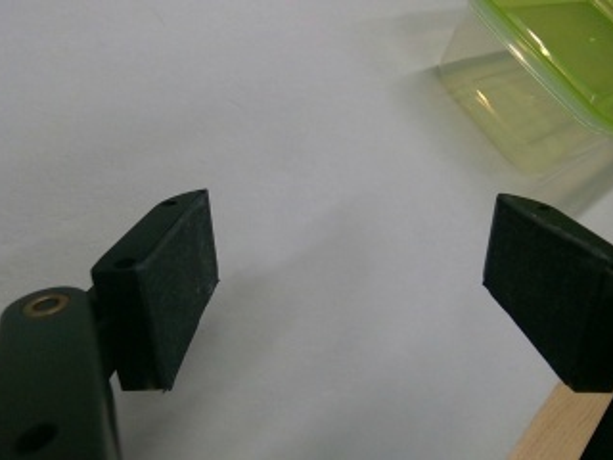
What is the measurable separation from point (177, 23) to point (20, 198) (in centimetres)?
10.2

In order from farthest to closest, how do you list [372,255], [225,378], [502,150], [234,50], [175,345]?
[502,150]
[234,50]
[372,255]
[225,378]
[175,345]

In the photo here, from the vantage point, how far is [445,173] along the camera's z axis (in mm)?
195

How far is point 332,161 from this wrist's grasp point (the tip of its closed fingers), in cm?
6.9

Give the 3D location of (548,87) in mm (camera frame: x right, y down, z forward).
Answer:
(106, -63, 177)

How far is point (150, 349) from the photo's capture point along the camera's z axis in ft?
0.244

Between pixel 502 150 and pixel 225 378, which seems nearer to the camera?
pixel 225 378

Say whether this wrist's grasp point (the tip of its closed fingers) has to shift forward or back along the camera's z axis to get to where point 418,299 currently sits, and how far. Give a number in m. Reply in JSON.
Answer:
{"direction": "forward", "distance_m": 0.045}

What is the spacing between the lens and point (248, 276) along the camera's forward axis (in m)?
0.134

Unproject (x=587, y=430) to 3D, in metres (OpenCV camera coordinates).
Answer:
(0.106, 0.075, 0.150)

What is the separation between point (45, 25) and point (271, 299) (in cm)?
13.1

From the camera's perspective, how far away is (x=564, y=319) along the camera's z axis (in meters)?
0.079

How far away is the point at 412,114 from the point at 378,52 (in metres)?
0.045

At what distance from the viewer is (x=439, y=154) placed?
0.200 m

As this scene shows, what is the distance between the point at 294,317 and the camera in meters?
0.132

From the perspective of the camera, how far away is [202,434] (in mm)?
107

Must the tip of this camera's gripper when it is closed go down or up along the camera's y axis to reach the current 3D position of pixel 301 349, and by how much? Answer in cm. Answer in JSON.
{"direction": "down", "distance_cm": 4.1}

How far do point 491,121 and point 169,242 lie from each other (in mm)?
202

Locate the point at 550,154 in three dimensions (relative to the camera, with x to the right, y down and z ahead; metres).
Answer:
(0.127, -0.039, 0.210)

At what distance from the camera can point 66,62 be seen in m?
0.151

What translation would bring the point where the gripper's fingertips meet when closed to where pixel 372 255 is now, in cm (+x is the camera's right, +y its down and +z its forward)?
(1.6, 1.4, 4.8)

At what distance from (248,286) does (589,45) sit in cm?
21.3

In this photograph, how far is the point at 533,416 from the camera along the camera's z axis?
0.145 meters

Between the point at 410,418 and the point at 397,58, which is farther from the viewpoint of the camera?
the point at 397,58

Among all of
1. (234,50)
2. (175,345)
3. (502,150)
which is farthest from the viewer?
(502,150)

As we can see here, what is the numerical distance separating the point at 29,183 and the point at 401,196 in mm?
132

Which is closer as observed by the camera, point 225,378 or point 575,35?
point 225,378
